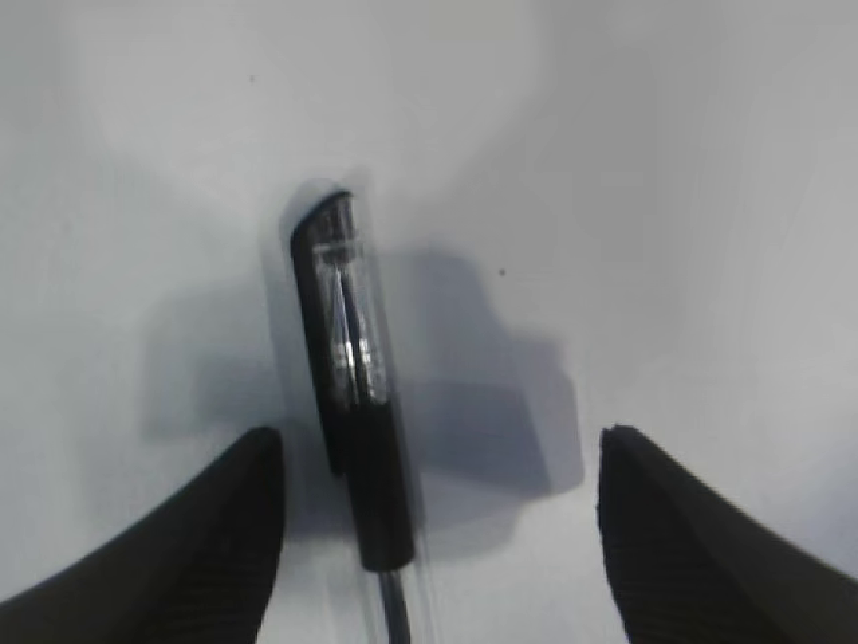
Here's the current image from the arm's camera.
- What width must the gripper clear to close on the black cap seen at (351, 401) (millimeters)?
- About 14 mm.
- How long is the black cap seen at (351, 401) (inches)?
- 2.6 in or so.
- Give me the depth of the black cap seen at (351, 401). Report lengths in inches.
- 4.5 in or so.
